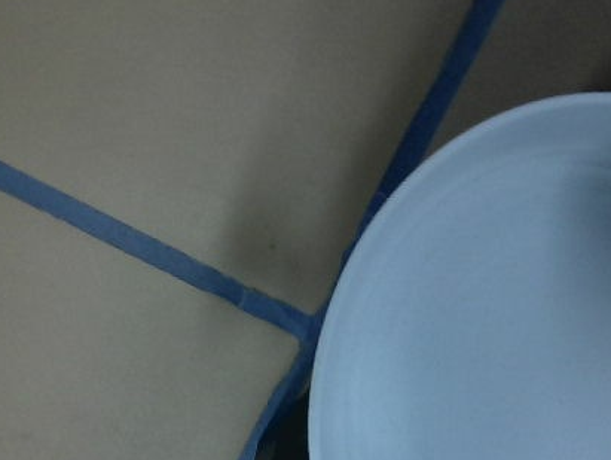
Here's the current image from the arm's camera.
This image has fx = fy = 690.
the spot at pixel x=370, y=206 depth value: 25.7 cm
farther one between the spot at pixel x=317, y=381 and the spot at pixel x=231, y=349: The spot at pixel x=231, y=349
the spot at pixel x=361, y=23 distance from lens: 24.9 cm
the spot at pixel x=3, y=100 depth estimate: 25.5 cm
the spot at pixel x=535, y=427 camera depth: 24.1 cm
viewer distance to the spot at pixel x=543, y=283: 23.6 cm
